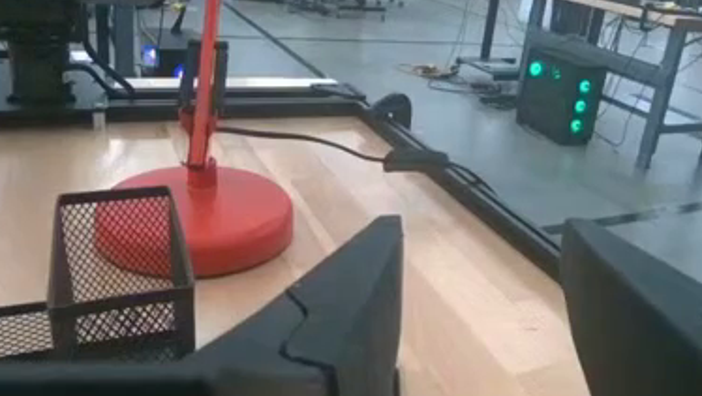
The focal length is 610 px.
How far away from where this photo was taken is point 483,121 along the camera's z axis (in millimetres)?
3644

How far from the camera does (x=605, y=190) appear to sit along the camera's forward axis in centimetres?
278.2

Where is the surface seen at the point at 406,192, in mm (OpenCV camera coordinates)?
(56, -6, 603)

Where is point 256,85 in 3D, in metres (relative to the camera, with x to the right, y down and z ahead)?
(-0.125, -0.153, 0.837)

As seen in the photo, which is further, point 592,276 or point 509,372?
point 509,372

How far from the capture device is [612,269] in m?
0.079

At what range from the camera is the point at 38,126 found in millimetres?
678

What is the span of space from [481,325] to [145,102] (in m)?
0.493

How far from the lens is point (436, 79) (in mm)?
4215

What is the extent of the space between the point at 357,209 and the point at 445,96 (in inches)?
142.23

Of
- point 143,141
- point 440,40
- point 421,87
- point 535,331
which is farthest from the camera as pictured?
point 440,40

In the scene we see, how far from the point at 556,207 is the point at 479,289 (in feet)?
7.391

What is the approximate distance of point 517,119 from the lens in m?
3.654

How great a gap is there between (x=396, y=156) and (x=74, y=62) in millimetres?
444

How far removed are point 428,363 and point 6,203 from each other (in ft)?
1.196

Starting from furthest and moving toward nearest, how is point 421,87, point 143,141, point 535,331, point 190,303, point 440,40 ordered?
point 440,40 > point 421,87 > point 143,141 > point 535,331 > point 190,303

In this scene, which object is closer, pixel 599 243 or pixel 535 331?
pixel 599 243

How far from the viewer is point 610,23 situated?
3.447 metres

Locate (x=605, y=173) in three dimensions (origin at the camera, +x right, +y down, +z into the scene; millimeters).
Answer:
(1294, -122, 2964)

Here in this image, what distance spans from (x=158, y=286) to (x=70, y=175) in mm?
205

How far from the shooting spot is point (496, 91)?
13.147 ft

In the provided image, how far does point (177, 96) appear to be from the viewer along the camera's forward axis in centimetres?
76.7

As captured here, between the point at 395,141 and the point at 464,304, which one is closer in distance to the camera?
the point at 464,304
